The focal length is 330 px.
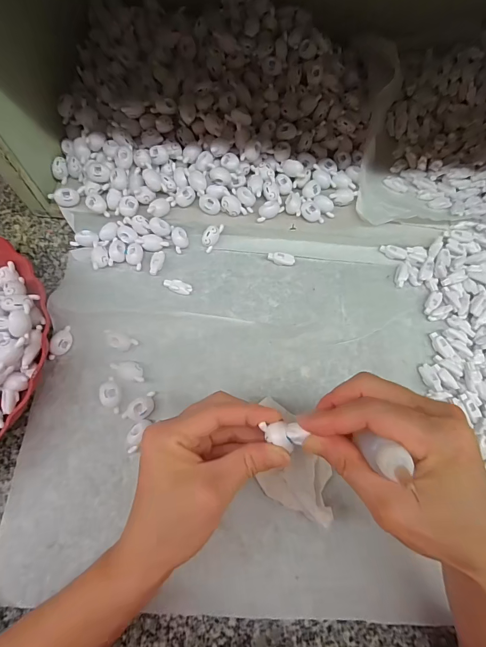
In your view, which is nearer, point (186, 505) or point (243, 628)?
point (186, 505)

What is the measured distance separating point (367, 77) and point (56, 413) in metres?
0.525

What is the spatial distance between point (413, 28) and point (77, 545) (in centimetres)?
72.6

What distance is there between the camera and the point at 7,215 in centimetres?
37.4

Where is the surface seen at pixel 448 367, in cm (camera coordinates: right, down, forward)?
(20.3, 4.4, 32.3)

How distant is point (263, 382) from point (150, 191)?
237 millimetres

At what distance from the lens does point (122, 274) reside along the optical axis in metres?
0.350

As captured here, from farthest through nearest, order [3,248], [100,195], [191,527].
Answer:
[100,195]
[3,248]
[191,527]

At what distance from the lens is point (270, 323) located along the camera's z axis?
1.114 feet

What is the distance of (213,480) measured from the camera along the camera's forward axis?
0.189 metres

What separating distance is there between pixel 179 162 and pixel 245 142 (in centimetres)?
7.9

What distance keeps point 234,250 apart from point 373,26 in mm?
423

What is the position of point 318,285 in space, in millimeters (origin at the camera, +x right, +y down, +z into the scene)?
(82, -42, 358)

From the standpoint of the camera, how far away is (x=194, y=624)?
9.87 inches

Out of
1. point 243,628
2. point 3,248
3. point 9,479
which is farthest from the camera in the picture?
point 3,248

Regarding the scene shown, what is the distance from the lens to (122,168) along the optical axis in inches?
13.74

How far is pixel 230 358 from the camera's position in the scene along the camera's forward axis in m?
0.322

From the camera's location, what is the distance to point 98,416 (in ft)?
0.976

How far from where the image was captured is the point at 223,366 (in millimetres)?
320

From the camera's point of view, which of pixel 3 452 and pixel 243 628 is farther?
pixel 3 452

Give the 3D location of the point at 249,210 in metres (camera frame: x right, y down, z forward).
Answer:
(0.007, -0.126, 0.367)

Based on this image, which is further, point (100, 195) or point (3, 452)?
point (100, 195)

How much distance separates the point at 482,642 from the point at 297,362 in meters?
0.217
